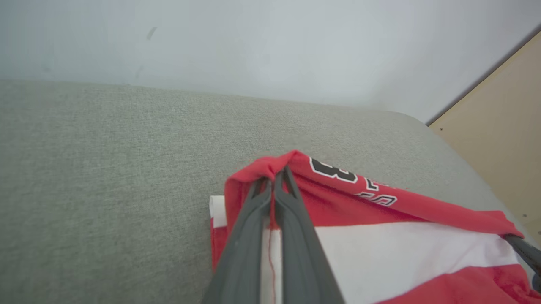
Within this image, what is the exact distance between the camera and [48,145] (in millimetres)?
123

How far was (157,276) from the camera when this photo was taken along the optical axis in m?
0.104

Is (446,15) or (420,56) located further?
(420,56)

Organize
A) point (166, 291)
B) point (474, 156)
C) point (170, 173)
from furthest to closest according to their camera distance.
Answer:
point (474, 156), point (170, 173), point (166, 291)

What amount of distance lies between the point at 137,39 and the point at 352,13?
322mm

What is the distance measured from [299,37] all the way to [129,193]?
1.043 ft

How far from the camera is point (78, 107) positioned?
15.2 cm

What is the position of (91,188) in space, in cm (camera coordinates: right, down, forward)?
(-10.4, 2.4, 11.7)

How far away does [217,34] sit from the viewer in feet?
0.891

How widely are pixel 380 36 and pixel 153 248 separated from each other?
0.488 metres

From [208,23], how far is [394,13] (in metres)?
0.340

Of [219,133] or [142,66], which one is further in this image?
[142,66]

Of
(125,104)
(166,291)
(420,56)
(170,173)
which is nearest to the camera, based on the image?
(166,291)

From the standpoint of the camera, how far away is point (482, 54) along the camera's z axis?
2.044ft

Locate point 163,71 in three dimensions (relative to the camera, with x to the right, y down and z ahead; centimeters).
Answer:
(-14.4, -10.3, 27.8)

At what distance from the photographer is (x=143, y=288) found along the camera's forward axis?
98 mm

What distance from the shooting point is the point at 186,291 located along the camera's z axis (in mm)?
104

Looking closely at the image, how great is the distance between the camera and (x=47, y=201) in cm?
10.4

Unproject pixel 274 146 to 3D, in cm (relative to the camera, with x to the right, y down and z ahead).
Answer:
(0.5, 0.0, 21.4)

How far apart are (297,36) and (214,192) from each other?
0.938 ft

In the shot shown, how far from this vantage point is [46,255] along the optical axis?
9.0cm

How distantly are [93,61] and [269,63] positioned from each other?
0.236m

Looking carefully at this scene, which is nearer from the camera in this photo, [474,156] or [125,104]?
[125,104]
